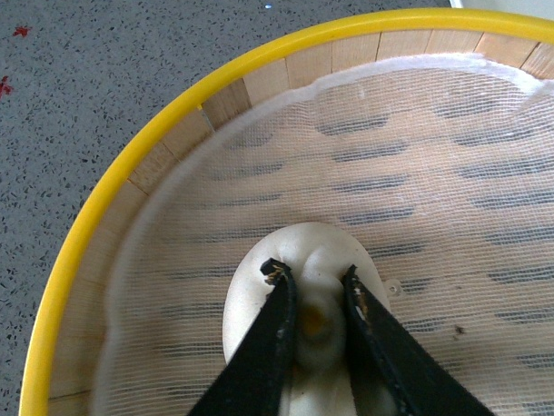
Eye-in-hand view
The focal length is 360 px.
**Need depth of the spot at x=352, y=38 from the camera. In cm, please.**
13

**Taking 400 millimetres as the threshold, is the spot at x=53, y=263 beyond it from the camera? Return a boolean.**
False

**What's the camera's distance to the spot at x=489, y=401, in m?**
0.11

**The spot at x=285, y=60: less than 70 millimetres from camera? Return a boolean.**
False

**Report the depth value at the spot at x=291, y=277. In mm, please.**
91

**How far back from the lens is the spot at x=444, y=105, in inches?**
6

